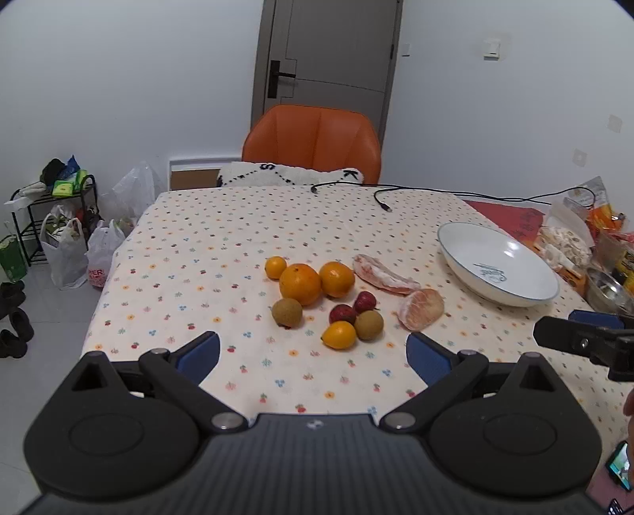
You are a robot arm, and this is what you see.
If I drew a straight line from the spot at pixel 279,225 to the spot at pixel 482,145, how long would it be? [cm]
The distance is about 111.2 centimeters.

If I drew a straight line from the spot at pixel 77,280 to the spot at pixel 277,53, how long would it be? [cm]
The distance is about 169.6 centimeters.

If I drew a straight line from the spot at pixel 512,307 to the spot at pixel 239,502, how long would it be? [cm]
The distance is about 39.8 centimeters.

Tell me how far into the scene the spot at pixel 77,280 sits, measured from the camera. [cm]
Looks like 124.4 centimeters.

